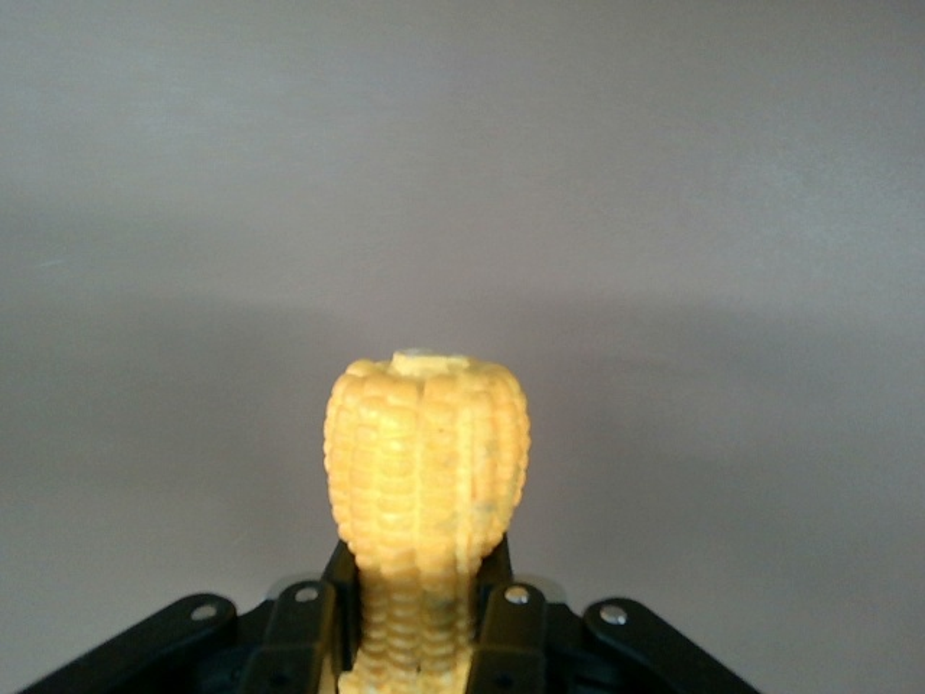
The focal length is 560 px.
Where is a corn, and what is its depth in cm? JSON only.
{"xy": [425, 430], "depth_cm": 12.0}
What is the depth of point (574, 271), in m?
0.27
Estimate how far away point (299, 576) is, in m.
0.31
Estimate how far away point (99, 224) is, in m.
0.27
